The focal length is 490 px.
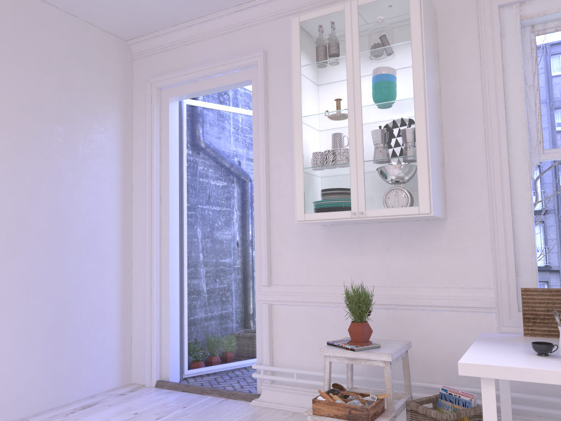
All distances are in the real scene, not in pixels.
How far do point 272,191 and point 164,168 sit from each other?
1113 millimetres

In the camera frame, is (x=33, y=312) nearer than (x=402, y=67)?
No

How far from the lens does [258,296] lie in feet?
11.4

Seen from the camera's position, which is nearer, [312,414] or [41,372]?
[312,414]

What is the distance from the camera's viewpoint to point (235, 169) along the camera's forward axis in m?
4.57

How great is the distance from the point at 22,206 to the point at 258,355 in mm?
1945

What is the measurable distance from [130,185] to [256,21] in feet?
5.66

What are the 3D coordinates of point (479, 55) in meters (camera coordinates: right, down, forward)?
(1.18, -0.92, 2.89)

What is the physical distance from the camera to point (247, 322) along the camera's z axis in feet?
14.8

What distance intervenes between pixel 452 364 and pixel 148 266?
2.44m

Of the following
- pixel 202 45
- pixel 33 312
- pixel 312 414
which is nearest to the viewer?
pixel 312 414

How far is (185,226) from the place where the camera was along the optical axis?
13.8 ft

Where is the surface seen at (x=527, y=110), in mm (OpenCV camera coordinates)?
(1457, -589, 2861)

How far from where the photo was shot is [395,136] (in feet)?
8.85

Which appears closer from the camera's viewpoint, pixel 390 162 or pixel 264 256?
pixel 390 162

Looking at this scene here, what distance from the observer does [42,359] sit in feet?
11.1

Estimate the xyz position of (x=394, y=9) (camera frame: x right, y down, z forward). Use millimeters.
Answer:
(646, -1138, 2747)

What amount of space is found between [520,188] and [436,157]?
0.51 meters

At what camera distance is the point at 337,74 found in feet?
9.50

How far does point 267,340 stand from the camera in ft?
11.2

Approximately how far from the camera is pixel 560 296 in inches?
91.9

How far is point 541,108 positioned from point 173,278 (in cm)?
293

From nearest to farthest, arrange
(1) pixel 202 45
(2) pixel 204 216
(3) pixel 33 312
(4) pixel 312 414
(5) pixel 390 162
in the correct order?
(4) pixel 312 414, (5) pixel 390 162, (3) pixel 33 312, (1) pixel 202 45, (2) pixel 204 216
